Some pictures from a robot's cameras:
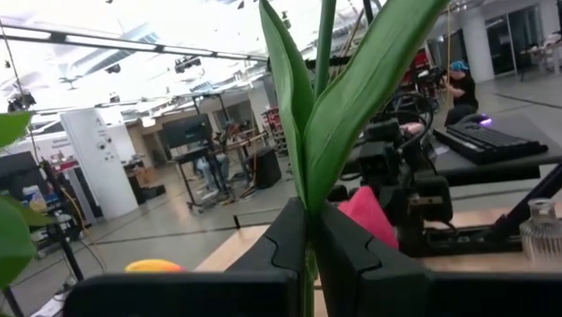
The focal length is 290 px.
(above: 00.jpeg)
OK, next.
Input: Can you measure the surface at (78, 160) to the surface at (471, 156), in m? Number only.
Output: 5.52
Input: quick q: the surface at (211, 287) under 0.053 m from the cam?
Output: Yes.
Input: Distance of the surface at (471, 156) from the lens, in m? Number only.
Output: 0.81
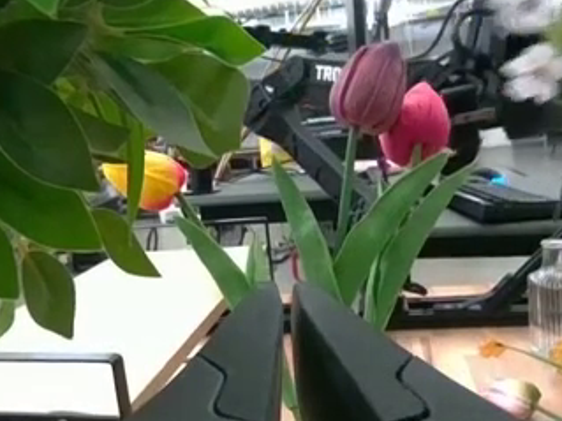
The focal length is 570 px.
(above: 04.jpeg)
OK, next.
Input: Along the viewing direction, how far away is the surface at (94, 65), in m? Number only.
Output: 0.11
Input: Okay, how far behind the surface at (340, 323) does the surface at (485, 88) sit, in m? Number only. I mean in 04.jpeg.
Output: 0.53
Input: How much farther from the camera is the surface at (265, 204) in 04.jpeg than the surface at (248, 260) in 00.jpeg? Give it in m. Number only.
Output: 1.01
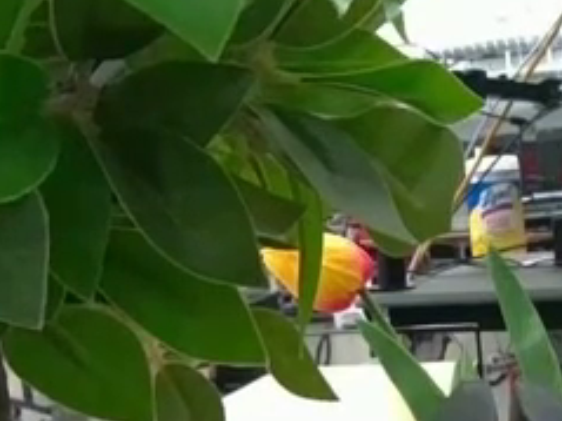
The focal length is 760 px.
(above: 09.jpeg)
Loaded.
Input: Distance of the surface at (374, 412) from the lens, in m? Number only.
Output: 0.55
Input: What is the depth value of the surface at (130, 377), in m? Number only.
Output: 0.13
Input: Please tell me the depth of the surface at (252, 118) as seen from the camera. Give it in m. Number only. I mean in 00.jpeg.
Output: 5.38
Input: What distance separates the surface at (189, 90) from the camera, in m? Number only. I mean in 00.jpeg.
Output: 5.39
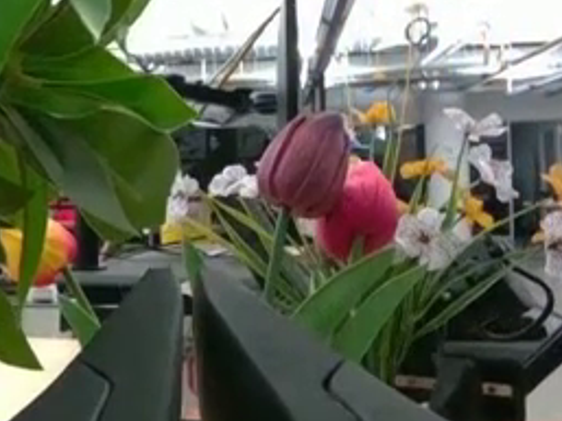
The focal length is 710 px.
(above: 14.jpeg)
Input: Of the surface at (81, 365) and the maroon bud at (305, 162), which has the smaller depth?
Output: surface at (81, 365)
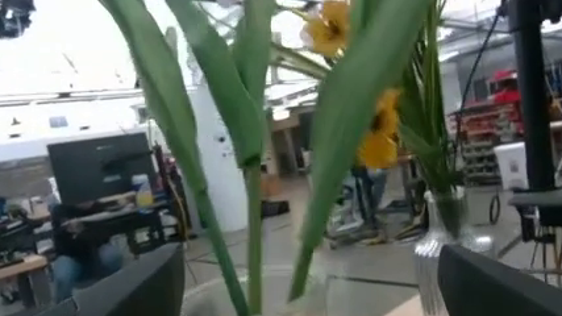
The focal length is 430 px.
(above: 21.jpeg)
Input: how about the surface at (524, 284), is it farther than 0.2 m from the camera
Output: No.
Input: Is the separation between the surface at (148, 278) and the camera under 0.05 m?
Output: No.
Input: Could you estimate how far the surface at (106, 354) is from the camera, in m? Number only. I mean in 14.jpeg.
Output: 0.07
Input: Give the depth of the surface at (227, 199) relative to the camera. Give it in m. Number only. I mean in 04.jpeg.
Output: 1.10
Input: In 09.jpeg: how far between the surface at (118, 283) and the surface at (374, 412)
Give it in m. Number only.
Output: 0.46
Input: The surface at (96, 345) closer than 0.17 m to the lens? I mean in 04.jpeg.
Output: No.
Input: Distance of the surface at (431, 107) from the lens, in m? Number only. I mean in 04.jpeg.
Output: 0.31
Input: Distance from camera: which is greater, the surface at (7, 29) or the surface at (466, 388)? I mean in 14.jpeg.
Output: surface at (466, 388)
